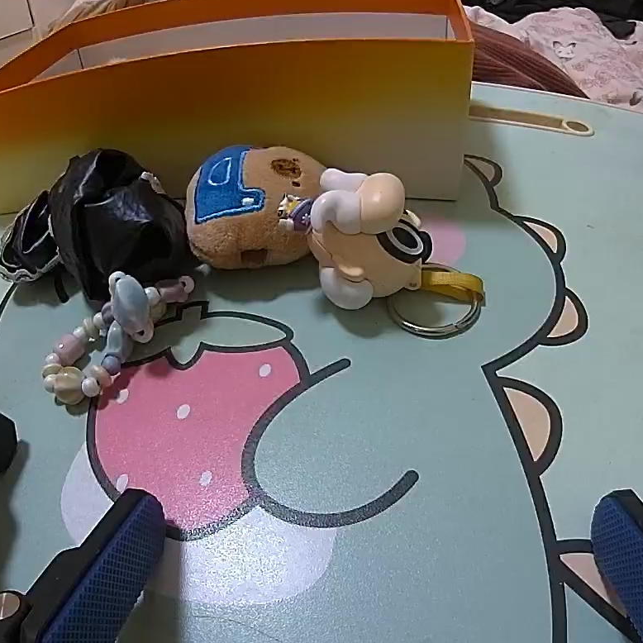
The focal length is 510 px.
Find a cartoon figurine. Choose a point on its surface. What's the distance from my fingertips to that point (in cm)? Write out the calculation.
Where the fingertips would meet: at (379, 491), depth ~ 12.9 cm
Cartoon figurine: at (371, 250), depth ~ 13.5 cm
Forward = object depth - fingertip depth = 13.5 - 12.9 = 0.6 cm
Right of the fingertips ~ -0.2 cm
Down from the fingertips ~ -6.4 cm
Distance = sqrt(forward**2 + right**2 + down**2) = sqrt(0.6**2 + (-0.2)**2 + (-6.4)**2) = 6.4 cm
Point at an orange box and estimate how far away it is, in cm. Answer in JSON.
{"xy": [348, 74], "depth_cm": 15.3}
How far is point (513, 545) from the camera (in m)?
0.109
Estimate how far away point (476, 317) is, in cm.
15.4
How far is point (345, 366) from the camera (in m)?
0.143
